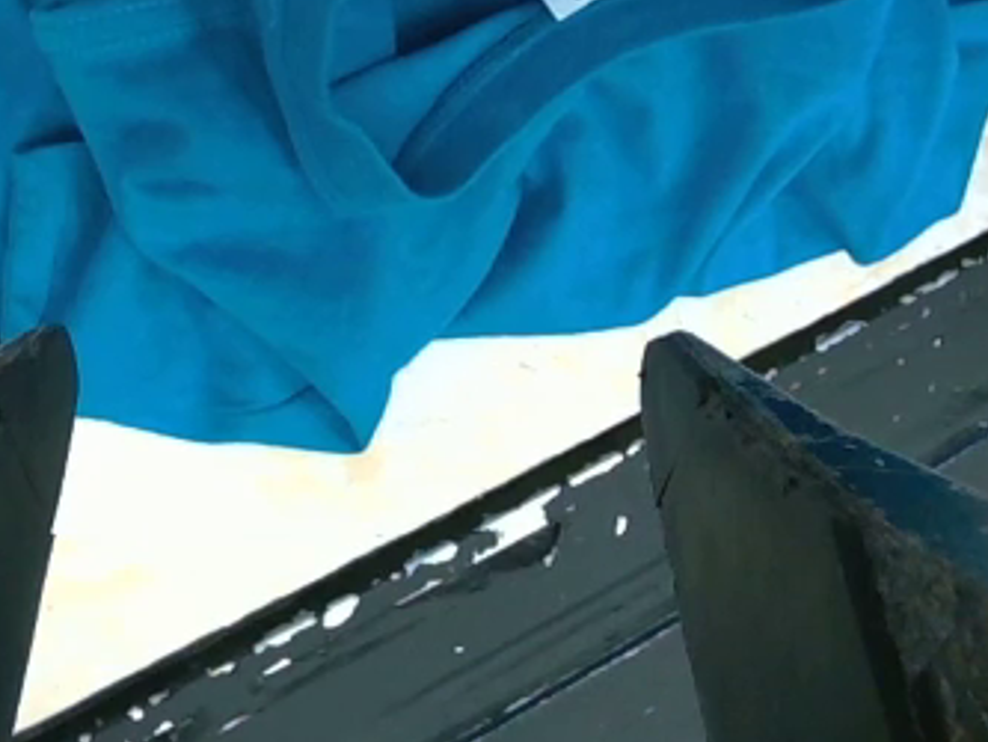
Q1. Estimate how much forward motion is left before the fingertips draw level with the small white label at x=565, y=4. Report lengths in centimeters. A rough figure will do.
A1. 15 centimeters along the approach axis.

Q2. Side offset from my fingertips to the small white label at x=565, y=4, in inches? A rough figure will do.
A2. Maybe 2 inches to the right.

